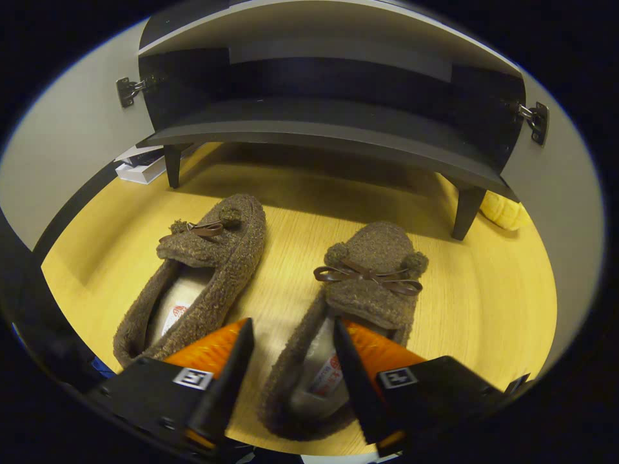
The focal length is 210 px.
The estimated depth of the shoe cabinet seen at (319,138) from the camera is 16.6cm.
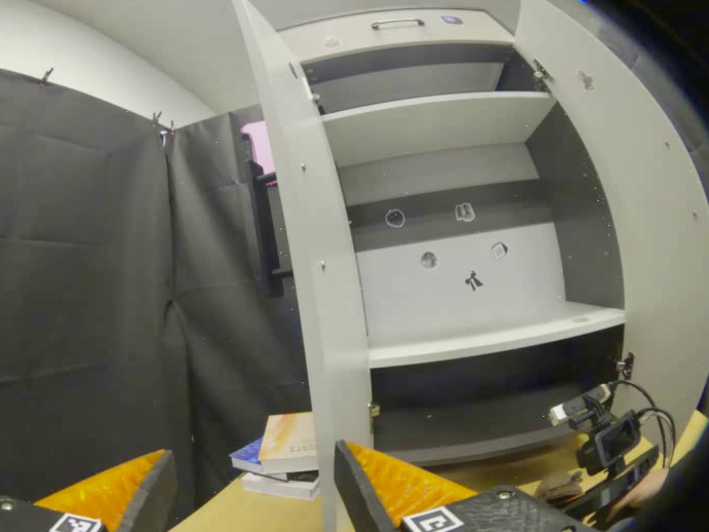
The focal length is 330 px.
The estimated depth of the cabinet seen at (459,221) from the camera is 73.5cm.
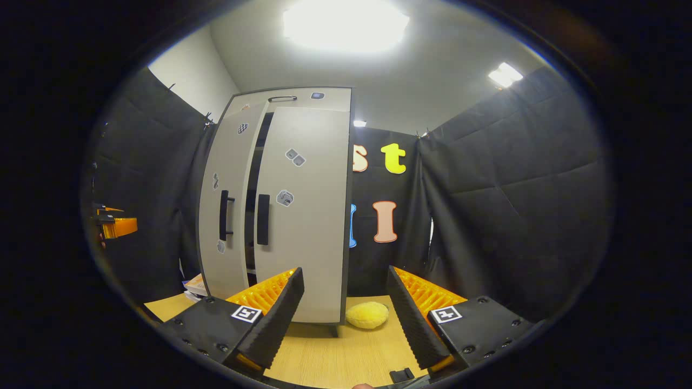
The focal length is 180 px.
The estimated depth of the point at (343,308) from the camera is 44.6cm.
